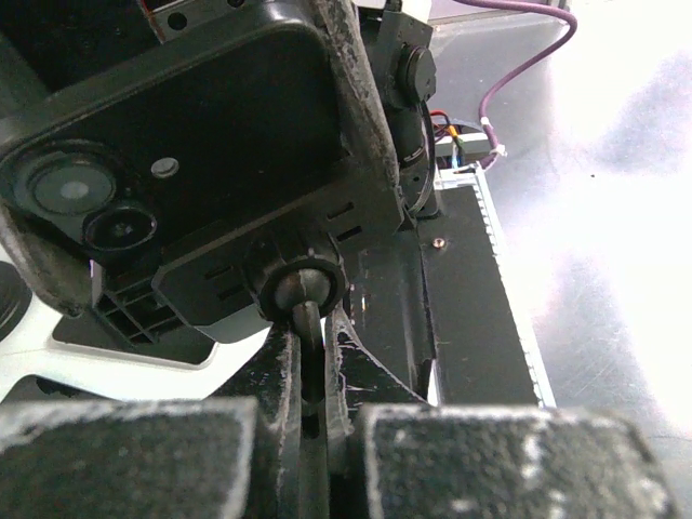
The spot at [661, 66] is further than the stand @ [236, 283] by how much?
40.7 centimetres
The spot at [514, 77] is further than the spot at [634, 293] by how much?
17.9 centimetres
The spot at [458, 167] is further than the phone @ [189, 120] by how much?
36.8 centimetres
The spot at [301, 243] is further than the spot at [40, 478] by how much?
7.9 centimetres
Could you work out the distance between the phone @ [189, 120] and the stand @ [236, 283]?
4.7 centimetres
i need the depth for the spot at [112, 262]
10.8 centimetres
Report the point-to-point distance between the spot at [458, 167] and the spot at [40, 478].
45.7 centimetres
